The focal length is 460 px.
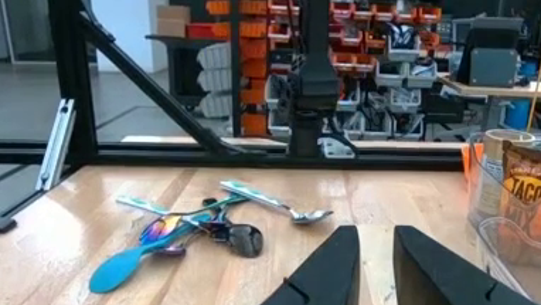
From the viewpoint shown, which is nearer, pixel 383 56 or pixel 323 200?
pixel 323 200

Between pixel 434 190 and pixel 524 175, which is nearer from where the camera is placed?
pixel 524 175

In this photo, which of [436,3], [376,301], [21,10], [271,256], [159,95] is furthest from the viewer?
[21,10]

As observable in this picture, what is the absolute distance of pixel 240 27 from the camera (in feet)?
8.270

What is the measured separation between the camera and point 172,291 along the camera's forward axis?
0.424 metres

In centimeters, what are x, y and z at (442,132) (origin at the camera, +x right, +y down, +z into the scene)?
(147.6, -17.1, 379.4)

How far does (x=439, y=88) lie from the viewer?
2.276m

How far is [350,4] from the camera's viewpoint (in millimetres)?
2199

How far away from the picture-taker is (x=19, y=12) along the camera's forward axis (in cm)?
520.3

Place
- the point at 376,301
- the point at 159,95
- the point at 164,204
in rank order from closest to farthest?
the point at 376,301
the point at 164,204
the point at 159,95

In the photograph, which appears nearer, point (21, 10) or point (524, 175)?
point (524, 175)

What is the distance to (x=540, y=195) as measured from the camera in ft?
1.397

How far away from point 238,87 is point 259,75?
0.148 meters

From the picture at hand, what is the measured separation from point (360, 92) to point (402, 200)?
5.733 feet

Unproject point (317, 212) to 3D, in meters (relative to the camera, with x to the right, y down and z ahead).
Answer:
(0.059, 0.073, 0.557)

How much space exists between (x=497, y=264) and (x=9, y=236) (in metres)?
0.527

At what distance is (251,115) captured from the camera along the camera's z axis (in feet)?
8.811

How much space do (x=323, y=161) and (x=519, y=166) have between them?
34.8 centimetres

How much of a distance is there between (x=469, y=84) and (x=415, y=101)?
273 mm

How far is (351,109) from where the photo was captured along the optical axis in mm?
2293

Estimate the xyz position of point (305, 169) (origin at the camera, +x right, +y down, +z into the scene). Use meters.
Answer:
(0.058, 0.028, 0.746)

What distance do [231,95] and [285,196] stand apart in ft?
6.982

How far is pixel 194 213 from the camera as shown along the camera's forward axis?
22.08 inches
